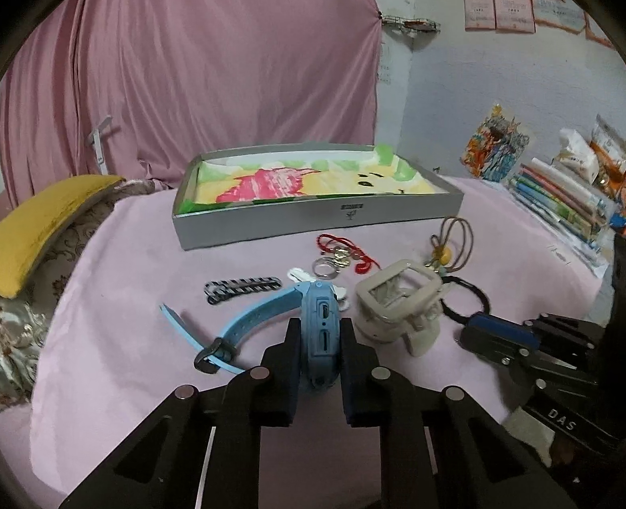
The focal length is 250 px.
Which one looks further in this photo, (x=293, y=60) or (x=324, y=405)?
(x=293, y=60)

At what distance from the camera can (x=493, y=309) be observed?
169 mm

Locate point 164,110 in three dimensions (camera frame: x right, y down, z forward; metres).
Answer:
(-0.723, -0.707, 0.889)

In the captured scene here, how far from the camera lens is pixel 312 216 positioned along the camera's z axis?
226mm

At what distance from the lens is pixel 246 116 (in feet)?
3.48

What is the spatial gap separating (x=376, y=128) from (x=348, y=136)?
20.4 cm

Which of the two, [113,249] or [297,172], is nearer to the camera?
[113,249]

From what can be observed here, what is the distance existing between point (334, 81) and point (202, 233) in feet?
4.07

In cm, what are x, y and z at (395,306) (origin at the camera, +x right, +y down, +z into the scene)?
(4.7, 2.9, 13.2)

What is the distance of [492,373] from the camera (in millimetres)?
121

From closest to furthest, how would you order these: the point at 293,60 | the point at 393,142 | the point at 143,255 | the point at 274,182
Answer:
the point at 143,255, the point at 274,182, the point at 293,60, the point at 393,142

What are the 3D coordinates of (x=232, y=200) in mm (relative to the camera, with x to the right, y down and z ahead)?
(-98, -66, 284)

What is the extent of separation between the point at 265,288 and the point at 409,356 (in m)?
0.11

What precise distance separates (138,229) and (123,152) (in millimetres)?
1144

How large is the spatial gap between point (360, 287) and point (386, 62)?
1487 mm

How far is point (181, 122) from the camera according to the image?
96.2 centimetres

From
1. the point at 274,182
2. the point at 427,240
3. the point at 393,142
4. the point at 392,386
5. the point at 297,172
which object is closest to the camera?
the point at 392,386

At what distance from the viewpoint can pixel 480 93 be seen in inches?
28.69

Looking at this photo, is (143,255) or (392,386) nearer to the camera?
(392,386)

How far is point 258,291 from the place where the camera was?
6.91 inches

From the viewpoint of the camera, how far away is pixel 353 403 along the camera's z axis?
2.64 inches

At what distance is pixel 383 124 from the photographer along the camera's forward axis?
1.29 meters

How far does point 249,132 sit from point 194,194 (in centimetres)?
100.5
